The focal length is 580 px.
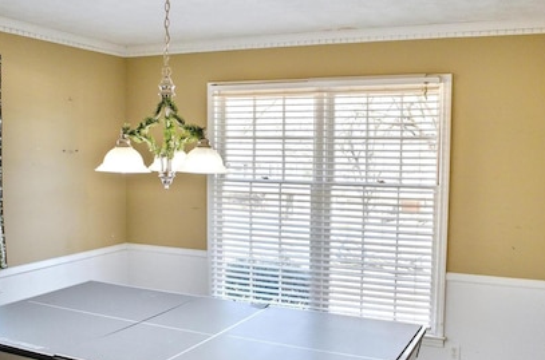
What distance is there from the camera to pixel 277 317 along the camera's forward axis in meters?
3.00

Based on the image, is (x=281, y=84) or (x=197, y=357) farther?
(x=281, y=84)

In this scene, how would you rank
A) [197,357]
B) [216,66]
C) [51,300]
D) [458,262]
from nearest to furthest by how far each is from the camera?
[197,357], [51,300], [458,262], [216,66]

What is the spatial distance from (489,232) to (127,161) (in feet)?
7.86

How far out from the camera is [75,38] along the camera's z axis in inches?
174

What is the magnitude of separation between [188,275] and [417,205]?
2014 mm

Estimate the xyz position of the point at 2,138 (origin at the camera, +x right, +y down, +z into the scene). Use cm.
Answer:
(-179, -27, 390)

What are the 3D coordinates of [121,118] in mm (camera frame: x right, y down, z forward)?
(-1274, -517, 4945)

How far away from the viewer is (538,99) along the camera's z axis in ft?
12.0

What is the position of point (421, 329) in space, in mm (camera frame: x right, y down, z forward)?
(730, 736, 2808)

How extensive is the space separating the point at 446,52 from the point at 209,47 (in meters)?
1.81

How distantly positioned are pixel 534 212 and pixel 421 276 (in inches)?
33.6

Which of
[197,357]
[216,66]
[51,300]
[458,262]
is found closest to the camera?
[197,357]

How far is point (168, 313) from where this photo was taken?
3.06 meters

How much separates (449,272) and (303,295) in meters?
1.09

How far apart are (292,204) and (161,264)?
4.42 feet

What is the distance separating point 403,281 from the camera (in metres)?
4.02

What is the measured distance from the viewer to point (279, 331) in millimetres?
2778

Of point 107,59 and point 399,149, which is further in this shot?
point 107,59

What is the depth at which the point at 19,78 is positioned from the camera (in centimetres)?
400

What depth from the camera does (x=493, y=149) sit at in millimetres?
3782

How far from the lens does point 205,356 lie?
2.44 metres
